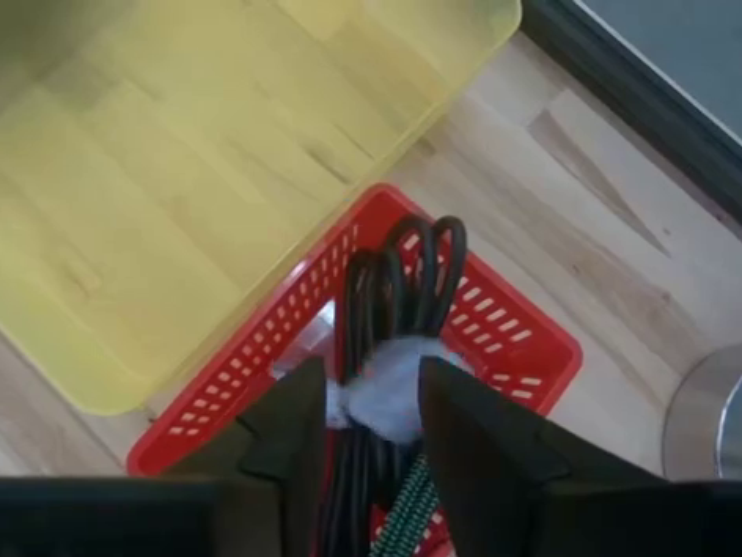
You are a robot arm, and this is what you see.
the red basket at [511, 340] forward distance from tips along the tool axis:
11 cm
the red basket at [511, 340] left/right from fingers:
right by 7 cm
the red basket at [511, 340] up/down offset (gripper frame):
down by 5 cm
